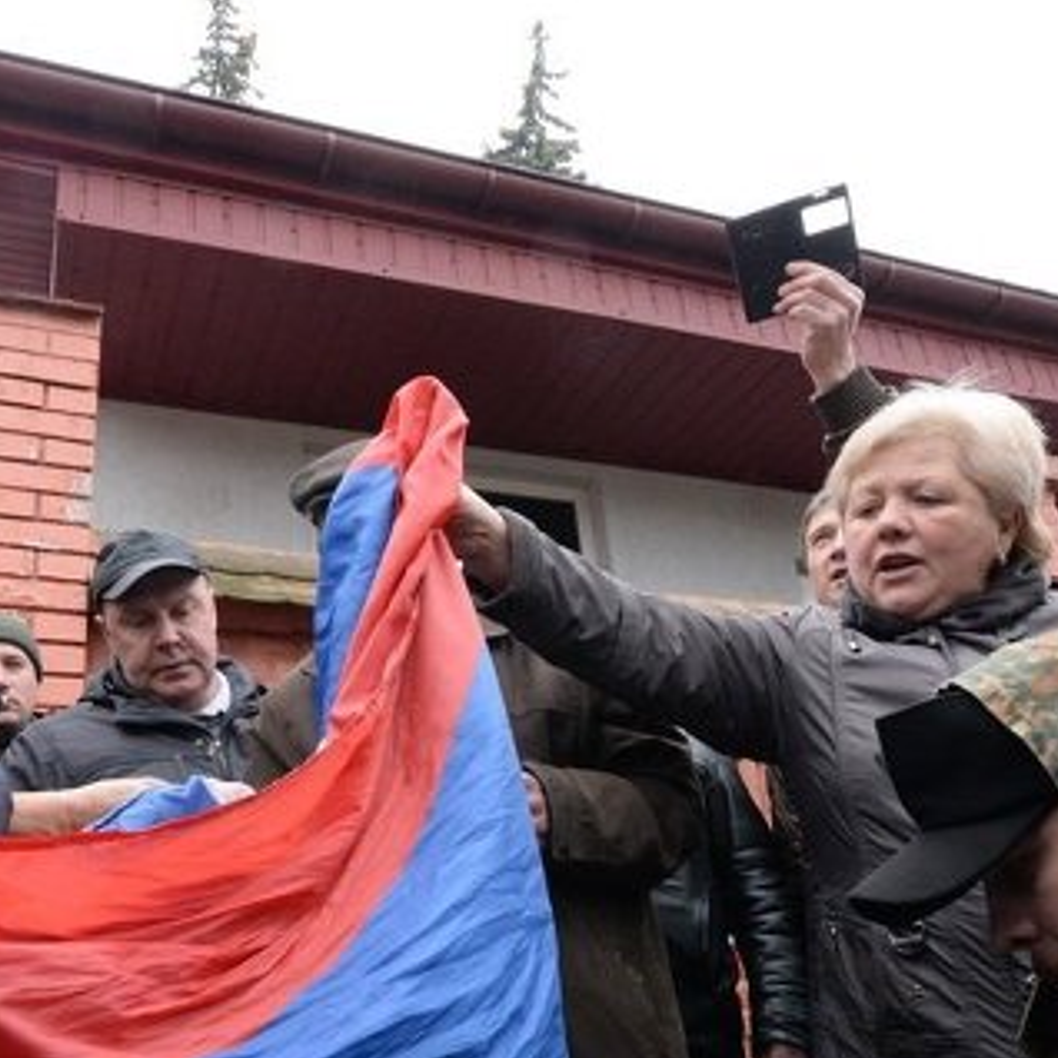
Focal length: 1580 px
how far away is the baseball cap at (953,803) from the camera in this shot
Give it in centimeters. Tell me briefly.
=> 118.3 centimeters or so.
